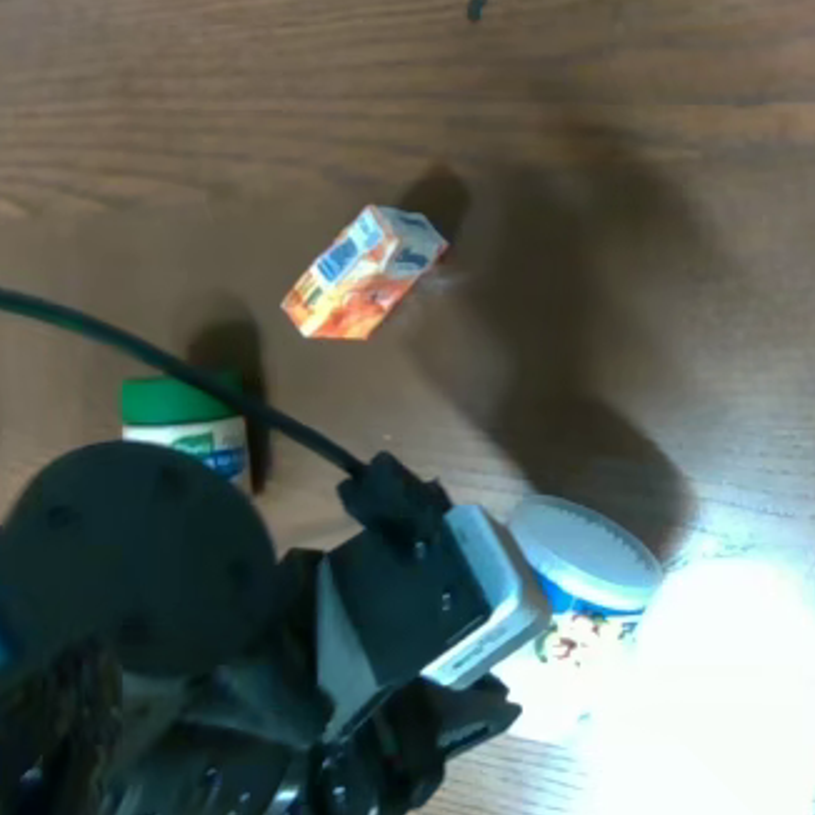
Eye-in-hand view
Is the lid near 586,553 less than 40 cm from where the fingers end?
Answer:
yes
